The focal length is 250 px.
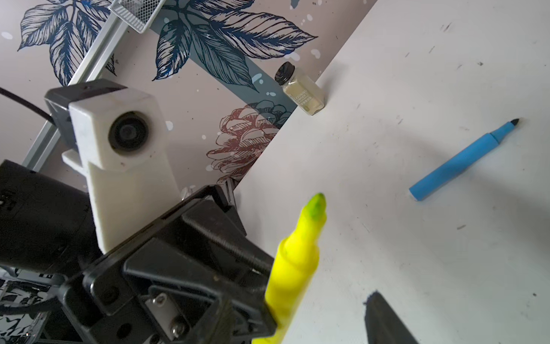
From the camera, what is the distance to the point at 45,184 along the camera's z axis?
0.18m

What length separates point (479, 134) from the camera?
24.9cm

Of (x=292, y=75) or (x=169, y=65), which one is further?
(x=169, y=65)

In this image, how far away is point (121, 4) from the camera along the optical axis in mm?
433

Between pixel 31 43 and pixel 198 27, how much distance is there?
0.29 metres

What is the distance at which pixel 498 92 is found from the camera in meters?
0.25

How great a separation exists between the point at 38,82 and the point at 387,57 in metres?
0.66

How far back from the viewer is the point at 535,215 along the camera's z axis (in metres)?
0.19

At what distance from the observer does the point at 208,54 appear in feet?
1.84

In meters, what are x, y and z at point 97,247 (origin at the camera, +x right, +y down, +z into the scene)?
(-0.127, 0.050, 0.200)

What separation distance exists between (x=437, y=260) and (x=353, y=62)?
38.8cm

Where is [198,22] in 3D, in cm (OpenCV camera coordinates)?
(-15.6, -29.0, 52.7)

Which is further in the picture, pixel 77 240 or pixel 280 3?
pixel 280 3

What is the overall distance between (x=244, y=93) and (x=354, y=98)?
28.7 cm

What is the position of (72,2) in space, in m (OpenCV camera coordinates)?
(-0.358, -0.285, 0.477)

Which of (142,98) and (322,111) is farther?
(322,111)

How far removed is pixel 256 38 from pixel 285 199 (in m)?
0.35

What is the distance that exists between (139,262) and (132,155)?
5.0cm

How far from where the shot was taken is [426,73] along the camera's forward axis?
0.34m

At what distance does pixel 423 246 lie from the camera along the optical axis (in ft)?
0.82

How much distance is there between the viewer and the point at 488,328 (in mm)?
189

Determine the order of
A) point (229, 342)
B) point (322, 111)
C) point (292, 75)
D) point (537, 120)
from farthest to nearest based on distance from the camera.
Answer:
point (322, 111) > point (292, 75) > point (537, 120) > point (229, 342)

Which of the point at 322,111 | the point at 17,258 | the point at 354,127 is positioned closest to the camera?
the point at 17,258
